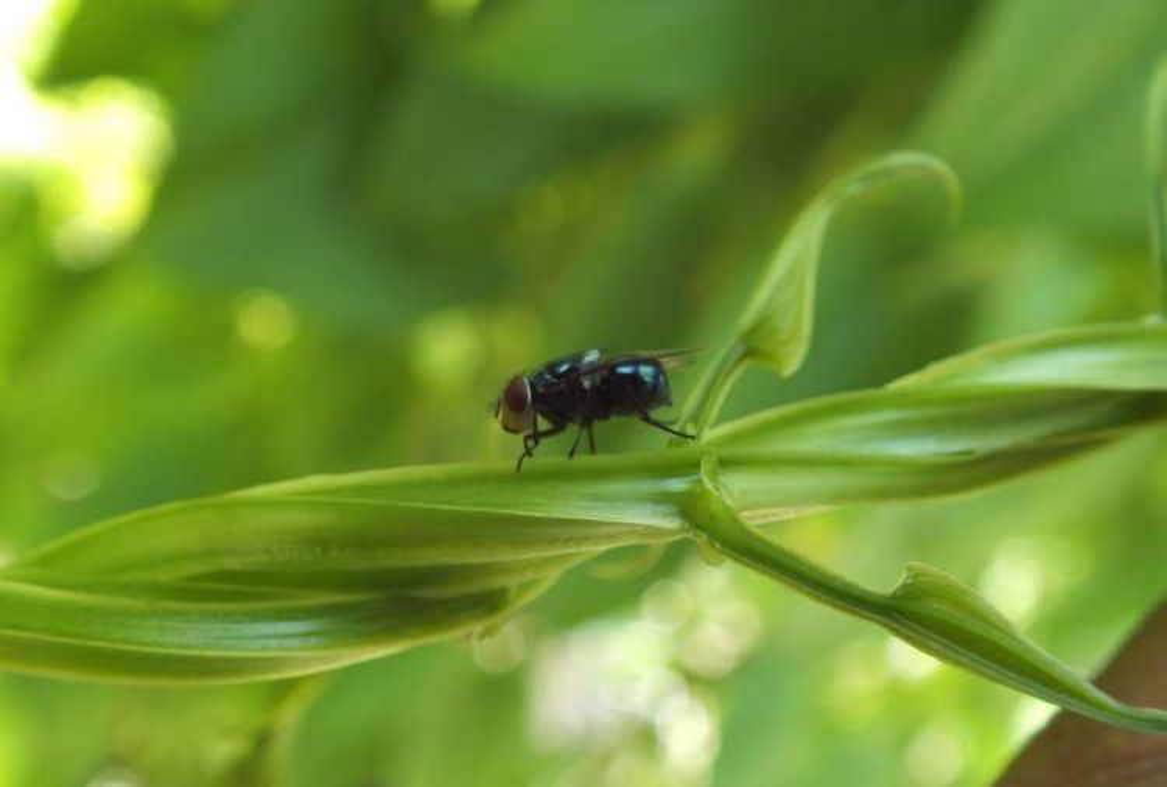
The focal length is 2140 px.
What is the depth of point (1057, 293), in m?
0.130
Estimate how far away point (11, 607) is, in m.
0.075
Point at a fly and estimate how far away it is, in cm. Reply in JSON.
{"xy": [587, 395], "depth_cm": 10.3}
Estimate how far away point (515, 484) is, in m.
0.076
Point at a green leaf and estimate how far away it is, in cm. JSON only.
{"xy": [803, 255], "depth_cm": 8.7}
